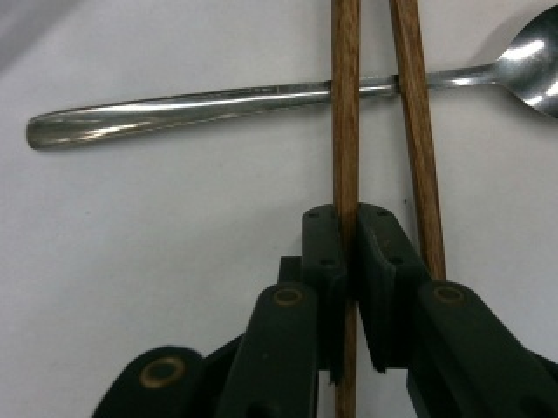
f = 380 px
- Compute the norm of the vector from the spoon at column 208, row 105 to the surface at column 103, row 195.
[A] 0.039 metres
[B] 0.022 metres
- A
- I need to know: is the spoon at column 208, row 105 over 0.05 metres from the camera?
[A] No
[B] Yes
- B
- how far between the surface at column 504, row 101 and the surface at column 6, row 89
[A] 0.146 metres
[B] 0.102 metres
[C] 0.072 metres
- A
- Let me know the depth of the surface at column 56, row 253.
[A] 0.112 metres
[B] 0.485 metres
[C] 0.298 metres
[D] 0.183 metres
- A
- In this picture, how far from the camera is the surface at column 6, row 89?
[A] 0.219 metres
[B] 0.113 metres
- B
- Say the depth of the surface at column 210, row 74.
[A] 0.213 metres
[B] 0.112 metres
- B
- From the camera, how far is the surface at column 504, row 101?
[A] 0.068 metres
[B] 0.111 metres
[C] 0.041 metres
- B
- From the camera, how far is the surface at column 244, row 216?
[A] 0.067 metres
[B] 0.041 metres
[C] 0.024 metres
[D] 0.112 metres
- D
